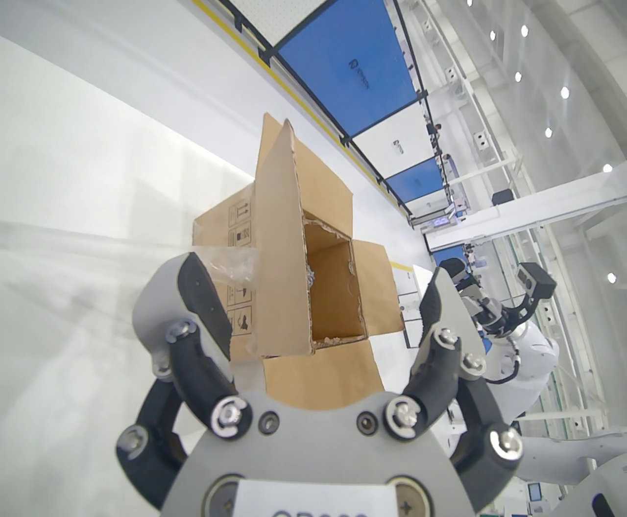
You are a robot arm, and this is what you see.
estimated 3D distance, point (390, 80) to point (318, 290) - 278 cm
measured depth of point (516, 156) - 559 cm
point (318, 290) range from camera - 59 cm
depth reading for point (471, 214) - 553 cm
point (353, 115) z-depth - 280 cm
